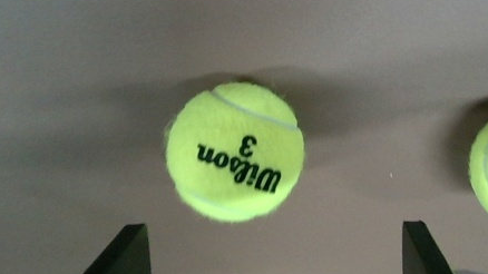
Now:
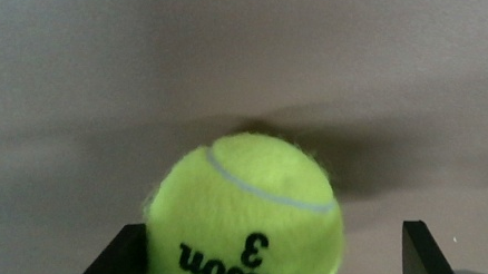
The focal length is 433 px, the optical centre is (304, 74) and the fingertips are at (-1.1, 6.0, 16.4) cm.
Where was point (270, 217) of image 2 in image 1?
[257, 127]
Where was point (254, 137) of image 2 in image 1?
[244, 83]
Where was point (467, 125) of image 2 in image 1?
[395, 84]
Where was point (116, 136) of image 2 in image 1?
[141, 92]
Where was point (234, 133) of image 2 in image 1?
[230, 82]
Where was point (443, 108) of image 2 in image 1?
[379, 72]
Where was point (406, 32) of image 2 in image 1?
[352, 16]
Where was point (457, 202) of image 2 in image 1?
[389, 143]
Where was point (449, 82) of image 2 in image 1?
[383, 53]
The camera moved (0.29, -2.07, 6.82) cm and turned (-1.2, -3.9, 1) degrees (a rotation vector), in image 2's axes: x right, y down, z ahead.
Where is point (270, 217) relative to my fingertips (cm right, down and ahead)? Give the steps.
In image 1: (257, 127)
Lens distortion: small
Corrected for the turn = (257, 127) rotated by (1.2, 3.9, -1) degrees = (288, 118)
Parallax in y = 118 - 217 = -99 px
Pixels from centre = 118 - 74 = 44 px
Depth = (focal length * move down - pixels from centre * move ahead) / parallax = (433 * (-2.07) - 44 * 6.82) / (-99) = (-896.31 - 300.08) / (-99) = -1196.39 / (-99) = 12.1 cm
Right of the camera = (x - centre x) * depth / focal length = (270 - 304) * 12.1 / 433 = -1.0 cm
Down from the camera = (y - centre y) * depth / focal length = (217 - 74) * 12.1 / 433 = 4.0 cm
From the fingertips = (right, down, depth) - fingertips = (-1.0, 4.0, 12.1) - (-1.1, 6.0, 16.4) = (0.1, -2.0, -4.3) cm
Between the fingers? no
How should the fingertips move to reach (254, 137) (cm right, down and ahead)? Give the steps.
In image 1: (244, 83)
Lens distortion: small
Corrected for the turn = (244, 83) rotated by (1.2, 3.9, -1) degrees = (274, 75)
Parallax in y = 75 - 137 = -62 px
Pixels from centre = 75 - 74 = 1 px
Depth = (focal length * move down - pixels from centre * move ahead) / parallax = (433 * (-2.07) - 1 * 6.82) / (-62) = (-896.31 - 6.82) / (-62) = -903.13 / (-62) = 14.6 cm
Right of the camera = (x - centre x) * depth / focal length = (254 - 304) * 14.6 / 433 = -1.7 cm
Down from the camera = (y - centre y) * depth / focal length = (137 - 74) * 14.6 / 433 = 2.1 cm
From the fingertips = (right, down, depth) - fingertips = (-1.7, 2.1, 14.6) - (-1.1, 6.0, 16.4) = (-0.6, -3.9, -1.8) cm
Between the fingers? no
